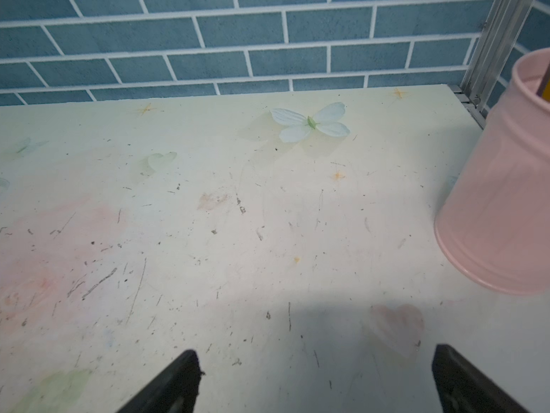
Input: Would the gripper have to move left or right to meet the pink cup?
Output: Right
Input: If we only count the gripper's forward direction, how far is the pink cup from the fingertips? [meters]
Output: 0.049 m
